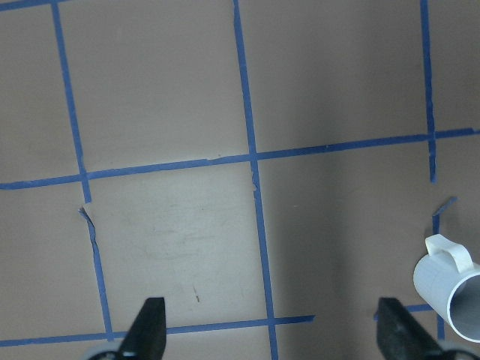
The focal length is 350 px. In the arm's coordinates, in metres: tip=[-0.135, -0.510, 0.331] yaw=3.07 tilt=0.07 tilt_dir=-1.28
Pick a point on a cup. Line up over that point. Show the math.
Cup: pixel (445, 274)
Spot straight below the gripper: (258, 211)
Offset right in the image ≈ 0.224 m
Offset up in the image ≈ -0.071 m
Image right, in the arm's axes = (cos(yaw), sin(yaw)) = (cos(3.07), sin(3.07)) = (-0.997, 0.072)
Image up, in the arm's axes = (-sin(yaw), cos(yaw)) = (-0.072, -0.997)
Move = offset right × image right + offset up × image up = 0.224 × (-0.997, 0.072) + (-0.071) × (-0.072, -0.997) = (-0.218, 0.087) m
Goal = tip + move = (-0.135, -0.510) + (-0.218, 0.087) = (-0.353, -0.423) m
Length of the move = √((-0.218)² + 0.087²) = 0.235 m
Lined up to begin with (within 0.02 m)? 0.235 ≥ 0.02, so no
